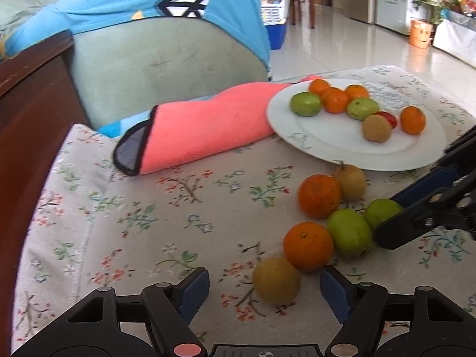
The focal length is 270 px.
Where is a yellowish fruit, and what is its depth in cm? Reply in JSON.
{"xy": [275, 277], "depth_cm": 14.8}
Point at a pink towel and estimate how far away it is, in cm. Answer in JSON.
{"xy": [181, 133], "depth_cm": 25.3}
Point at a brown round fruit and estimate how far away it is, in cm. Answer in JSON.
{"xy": [377, 130], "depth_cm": 23.8}
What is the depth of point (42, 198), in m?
0.192
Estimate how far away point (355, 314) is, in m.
0.077
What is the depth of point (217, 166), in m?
0.253
